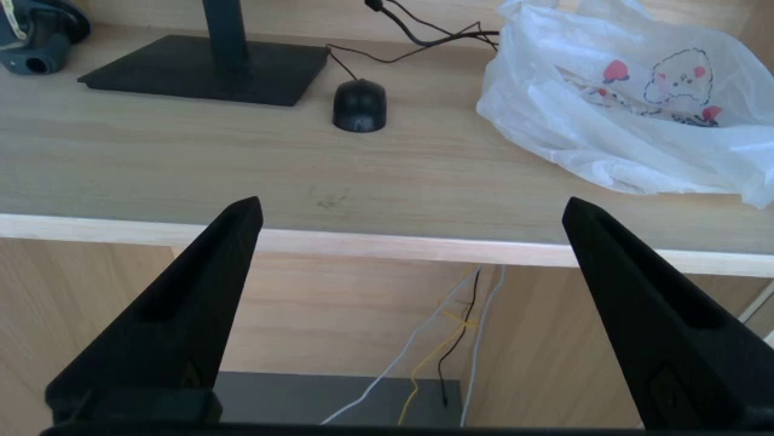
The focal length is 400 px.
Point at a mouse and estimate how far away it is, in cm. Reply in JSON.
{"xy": [360, 95], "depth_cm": 34.6}
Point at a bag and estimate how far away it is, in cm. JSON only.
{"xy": [602, 82], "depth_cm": 45.6}
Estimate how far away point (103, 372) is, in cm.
6.8
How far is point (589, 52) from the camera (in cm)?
45.4
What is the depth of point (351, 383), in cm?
104.5
